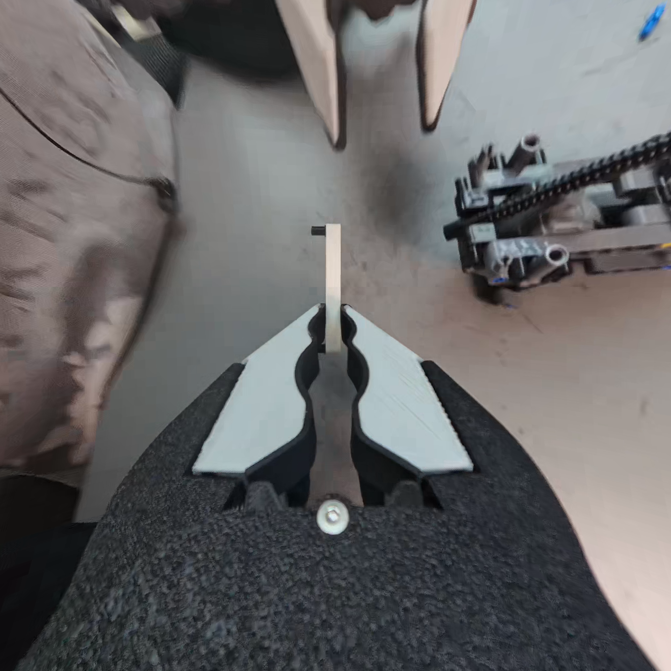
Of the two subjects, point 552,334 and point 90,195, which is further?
point 90,195

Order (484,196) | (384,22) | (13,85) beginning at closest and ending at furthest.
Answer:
(484,196) < (13,85) < (384,22)

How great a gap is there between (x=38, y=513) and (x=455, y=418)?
0.298m

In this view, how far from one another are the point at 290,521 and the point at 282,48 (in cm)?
29.2

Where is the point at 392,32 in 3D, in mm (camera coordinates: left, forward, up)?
(-42, 207, 222)

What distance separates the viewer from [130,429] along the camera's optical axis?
198 mm

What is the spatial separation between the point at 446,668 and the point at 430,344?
0.138 metres

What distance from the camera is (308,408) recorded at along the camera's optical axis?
0.079 meters

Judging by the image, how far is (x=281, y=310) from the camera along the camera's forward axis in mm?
189

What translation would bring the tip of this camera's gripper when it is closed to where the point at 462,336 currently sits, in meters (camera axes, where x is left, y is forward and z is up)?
(-0.073, 0.008, -0.015)

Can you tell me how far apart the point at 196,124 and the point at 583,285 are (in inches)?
11.84

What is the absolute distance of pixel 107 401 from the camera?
206 mm

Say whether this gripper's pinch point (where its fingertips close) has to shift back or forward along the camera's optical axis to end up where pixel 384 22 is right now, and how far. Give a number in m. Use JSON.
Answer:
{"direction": "forward", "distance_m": 0.057}

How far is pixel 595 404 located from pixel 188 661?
181 millimetres

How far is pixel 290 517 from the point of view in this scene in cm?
5.1

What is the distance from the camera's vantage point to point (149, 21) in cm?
27.1

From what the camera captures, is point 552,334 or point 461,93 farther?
point 461,93

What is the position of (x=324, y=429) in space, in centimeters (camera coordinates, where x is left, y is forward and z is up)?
(0.7, 16.8, -5.6)

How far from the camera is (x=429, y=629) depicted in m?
0.040

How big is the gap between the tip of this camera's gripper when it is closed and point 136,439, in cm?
16.8

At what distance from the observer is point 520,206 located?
10.9cm

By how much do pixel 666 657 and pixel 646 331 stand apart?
0.453 ft

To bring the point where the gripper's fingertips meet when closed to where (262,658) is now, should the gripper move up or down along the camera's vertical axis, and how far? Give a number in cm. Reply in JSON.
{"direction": "down", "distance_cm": 5.7}

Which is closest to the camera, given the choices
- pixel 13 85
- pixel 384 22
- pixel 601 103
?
pixel 13 85

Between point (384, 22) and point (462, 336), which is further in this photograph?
point (384, 22)

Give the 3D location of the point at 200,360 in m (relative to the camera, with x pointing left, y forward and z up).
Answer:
(0.094, 0.196, -0.017)

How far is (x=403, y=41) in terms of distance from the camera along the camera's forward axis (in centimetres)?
20.4
